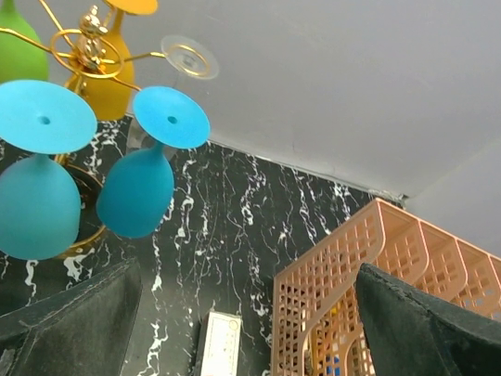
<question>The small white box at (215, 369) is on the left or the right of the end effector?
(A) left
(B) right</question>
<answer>(A) left</answer>
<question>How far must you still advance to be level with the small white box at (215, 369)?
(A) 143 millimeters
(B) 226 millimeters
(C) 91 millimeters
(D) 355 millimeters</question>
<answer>(C) 91 millimeters</answer>
